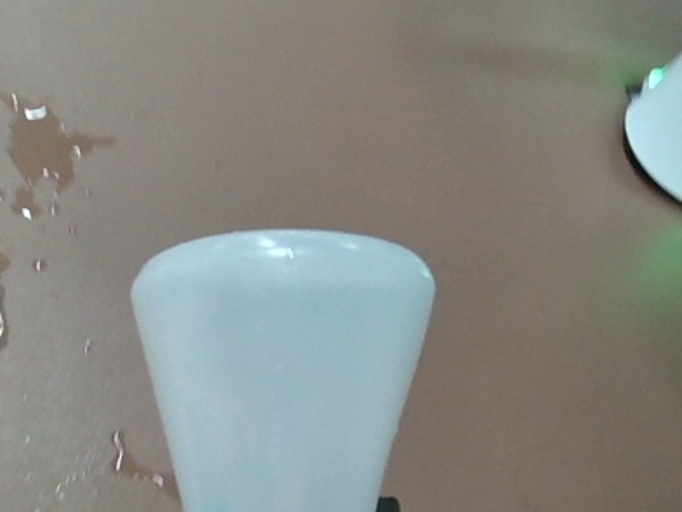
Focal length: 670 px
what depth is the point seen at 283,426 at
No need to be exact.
12 centimeters
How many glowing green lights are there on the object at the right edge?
There is one glowing green light on it.
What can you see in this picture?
A pale tapered object, part of a white object with a green light, and some wet splashes on a brown surface.
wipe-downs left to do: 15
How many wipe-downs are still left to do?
15 wipe-downs
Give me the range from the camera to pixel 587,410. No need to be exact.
46 centimeters
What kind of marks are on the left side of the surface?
There are irregular wet splashes and scattered shiny droplets.
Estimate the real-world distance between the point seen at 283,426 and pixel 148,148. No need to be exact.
39 centimeters
